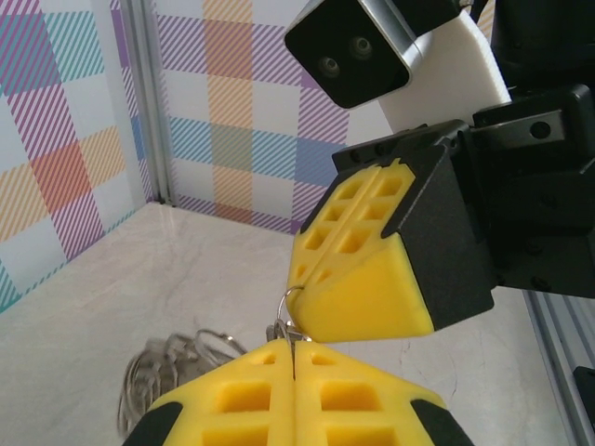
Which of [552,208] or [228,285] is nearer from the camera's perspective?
[552,208]

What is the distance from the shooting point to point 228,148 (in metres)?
0.715

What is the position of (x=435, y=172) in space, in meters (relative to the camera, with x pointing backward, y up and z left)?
(-0.111, 0.016, -0.044)

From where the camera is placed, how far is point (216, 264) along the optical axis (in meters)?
0.600

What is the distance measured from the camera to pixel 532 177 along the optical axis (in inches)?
4.71

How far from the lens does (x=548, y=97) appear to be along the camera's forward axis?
0.114 meters

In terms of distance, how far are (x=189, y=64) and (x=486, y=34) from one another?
475 millimetres

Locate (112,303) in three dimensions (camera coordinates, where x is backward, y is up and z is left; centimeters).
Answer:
(-51.6, -11.3, 25.5)

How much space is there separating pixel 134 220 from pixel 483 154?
67.2cm

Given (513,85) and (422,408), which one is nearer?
(422,408)

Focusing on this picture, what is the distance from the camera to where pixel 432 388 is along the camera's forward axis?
16.92 inches

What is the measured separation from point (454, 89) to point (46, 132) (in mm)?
571

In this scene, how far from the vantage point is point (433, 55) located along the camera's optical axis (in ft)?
0.442

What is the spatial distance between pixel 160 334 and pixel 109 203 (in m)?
0.316

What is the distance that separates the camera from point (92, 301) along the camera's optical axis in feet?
1.690

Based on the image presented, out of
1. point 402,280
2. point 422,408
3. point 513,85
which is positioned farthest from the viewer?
point 513,85

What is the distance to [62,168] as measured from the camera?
0.558 meters

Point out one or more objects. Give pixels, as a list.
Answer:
- blurred keyring (168,367)
